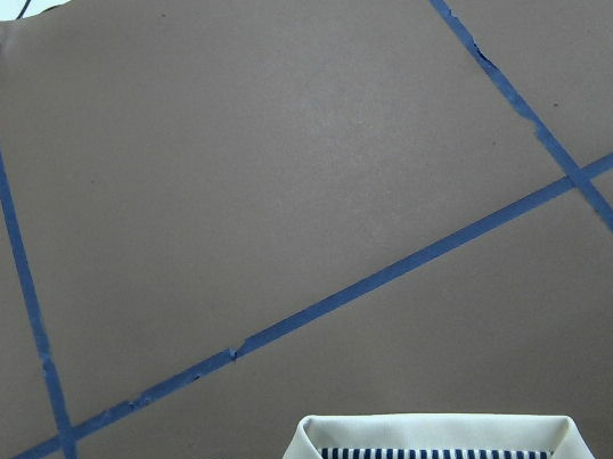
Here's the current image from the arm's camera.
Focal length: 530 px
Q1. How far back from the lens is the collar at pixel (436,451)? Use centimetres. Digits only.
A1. 30.7

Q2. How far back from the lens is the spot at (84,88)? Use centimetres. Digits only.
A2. 48.0

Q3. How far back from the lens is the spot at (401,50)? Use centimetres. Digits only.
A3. 43.5

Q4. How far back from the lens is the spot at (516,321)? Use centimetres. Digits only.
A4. 33.4

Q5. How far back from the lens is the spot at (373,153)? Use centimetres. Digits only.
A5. 40.2

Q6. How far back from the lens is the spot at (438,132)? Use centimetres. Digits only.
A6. 39.9

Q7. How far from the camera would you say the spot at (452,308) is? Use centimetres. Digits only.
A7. 34.5

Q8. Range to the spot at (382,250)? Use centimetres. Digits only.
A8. 36.9

